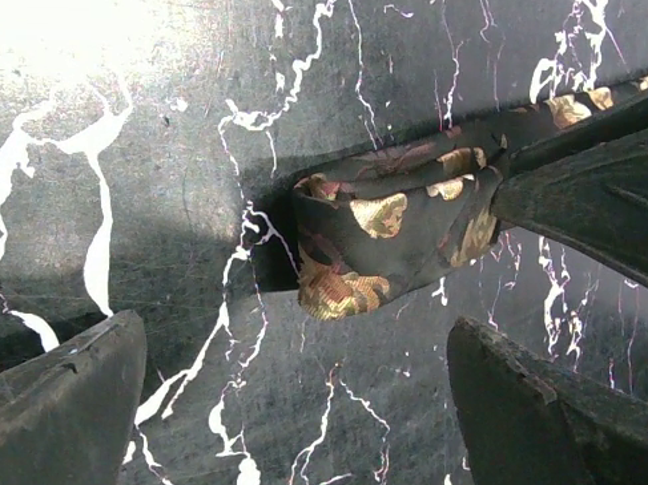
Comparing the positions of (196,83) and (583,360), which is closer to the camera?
(196,83)

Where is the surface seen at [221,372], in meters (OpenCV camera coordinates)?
(-0.031, 0.039, 0.171)

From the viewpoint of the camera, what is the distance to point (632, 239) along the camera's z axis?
0.178m

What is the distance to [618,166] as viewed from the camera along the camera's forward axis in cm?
16.9

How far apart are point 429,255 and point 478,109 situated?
0.077 metres

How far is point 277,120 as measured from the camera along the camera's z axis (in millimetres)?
169

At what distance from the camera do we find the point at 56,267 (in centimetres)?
13.7

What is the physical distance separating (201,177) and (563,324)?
20.9 cm

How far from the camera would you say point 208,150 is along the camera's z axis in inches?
6.20

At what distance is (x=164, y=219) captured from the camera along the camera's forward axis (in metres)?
0.153

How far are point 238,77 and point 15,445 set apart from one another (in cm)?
11.1

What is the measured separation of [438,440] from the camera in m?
0.242

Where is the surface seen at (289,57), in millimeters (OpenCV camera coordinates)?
(-10, -54, 169)

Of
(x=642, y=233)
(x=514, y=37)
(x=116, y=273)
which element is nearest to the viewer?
(x=116, y=273)

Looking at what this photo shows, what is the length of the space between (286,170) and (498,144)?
0.273 ft

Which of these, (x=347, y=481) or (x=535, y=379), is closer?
(x=535, y=379)

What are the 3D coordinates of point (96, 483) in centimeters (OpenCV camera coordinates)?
(-4.5, 4.8, 11.1)

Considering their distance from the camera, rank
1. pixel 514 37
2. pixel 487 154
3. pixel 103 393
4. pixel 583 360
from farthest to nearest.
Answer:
pixel 583 360 → pixel 514 37 → pixel 487 154 → pixel 103 393

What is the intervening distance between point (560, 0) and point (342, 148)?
0.426ft

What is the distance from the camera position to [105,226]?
143 millimetres

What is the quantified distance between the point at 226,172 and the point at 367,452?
121mm

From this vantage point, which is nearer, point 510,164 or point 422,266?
point 422,266

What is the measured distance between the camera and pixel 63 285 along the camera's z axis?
0.139 m
